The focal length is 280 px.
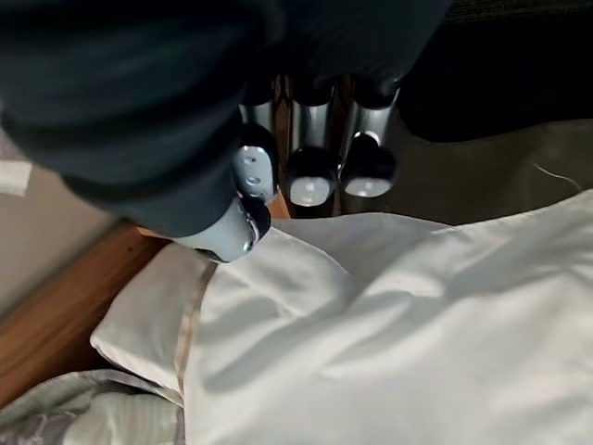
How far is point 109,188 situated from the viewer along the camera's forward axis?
0.060 m

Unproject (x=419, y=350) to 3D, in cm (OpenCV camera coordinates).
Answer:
(9.5, 8.6, 20.4)

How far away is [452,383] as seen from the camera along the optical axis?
19.7cm

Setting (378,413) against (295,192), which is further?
(378,413)

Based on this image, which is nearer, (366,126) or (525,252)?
(366,126)

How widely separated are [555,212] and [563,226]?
0.012m

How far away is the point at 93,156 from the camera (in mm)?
51

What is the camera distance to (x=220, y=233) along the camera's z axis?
0.281 ft

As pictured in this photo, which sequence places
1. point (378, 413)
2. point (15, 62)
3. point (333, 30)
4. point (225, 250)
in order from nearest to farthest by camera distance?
1. point (15, 62)
2. point (333, 30)
3. point (225, 250)
4. point (378, 413)

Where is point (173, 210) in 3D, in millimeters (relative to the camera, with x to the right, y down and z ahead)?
(-29, -6, 69)

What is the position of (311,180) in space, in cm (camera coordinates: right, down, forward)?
(0.9, -2.1, 10.8)

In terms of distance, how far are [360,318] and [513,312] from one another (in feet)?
0.352

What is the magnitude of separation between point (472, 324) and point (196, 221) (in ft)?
0.708

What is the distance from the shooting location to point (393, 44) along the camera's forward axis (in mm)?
67

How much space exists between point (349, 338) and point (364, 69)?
184mm

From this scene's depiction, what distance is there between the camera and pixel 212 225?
81 mm

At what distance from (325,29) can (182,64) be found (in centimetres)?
3.5

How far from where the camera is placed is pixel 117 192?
0.200 ft

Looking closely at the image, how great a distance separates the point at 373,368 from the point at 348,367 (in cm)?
1.8

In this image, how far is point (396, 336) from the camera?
0.206m

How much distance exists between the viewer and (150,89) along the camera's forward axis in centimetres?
4.6

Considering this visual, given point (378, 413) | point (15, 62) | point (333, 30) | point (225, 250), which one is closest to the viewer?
point (15, 62)

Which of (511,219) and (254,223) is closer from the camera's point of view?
(254,223)
